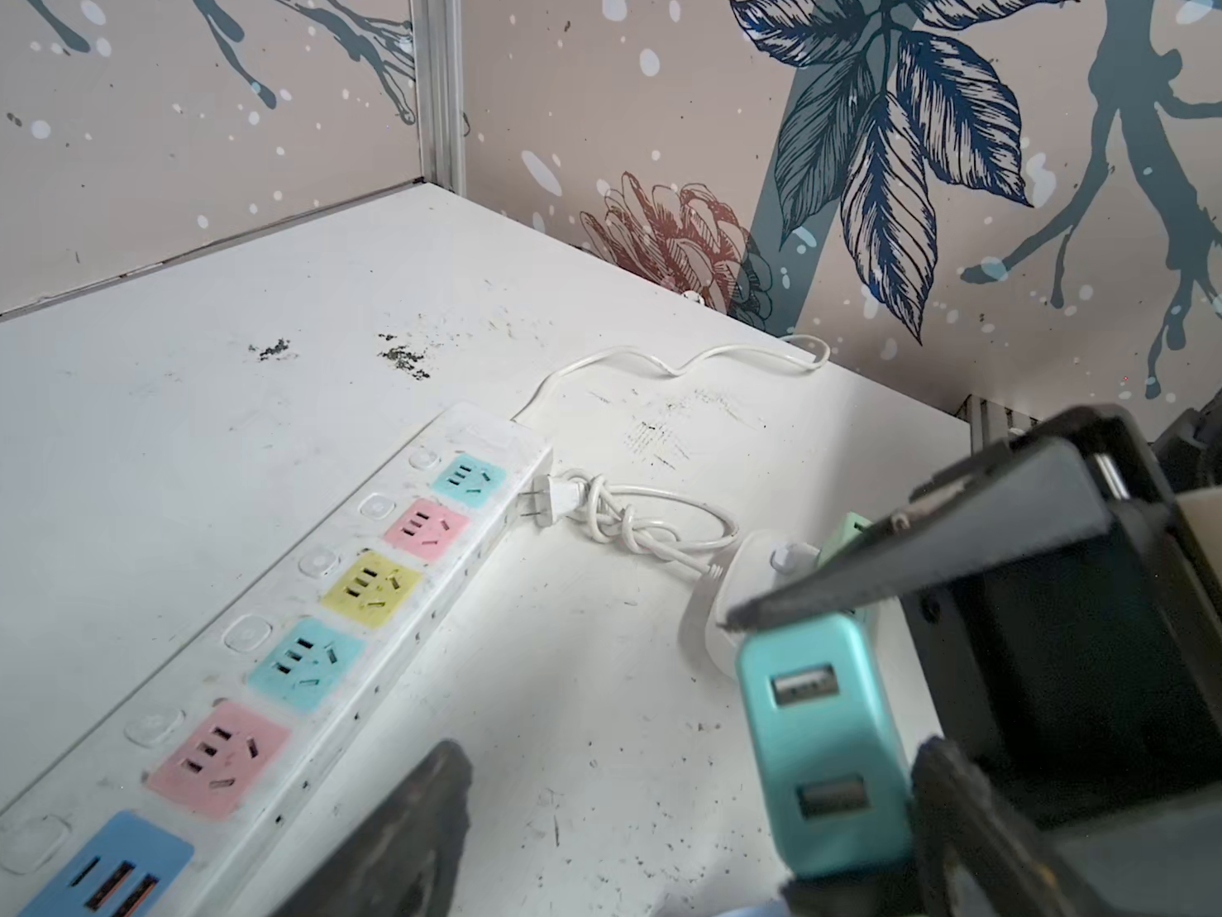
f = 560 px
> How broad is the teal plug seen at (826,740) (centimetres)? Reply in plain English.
The teal plug seen at (826,740) measures 2.6 cm across.
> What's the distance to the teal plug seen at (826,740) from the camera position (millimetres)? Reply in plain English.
The distance between the lens and the teal plug seen at (826,740) is 101 mm.
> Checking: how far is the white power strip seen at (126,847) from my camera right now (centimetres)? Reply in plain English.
Measured from the camera, the white power strip seen at (126,847) is 19.8 cm away.
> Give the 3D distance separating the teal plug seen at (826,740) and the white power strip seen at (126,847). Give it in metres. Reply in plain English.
Taking depth into account, the teal plug seen at (826,740) and the white power strip seen at (126,847) are 0.259 m apart.
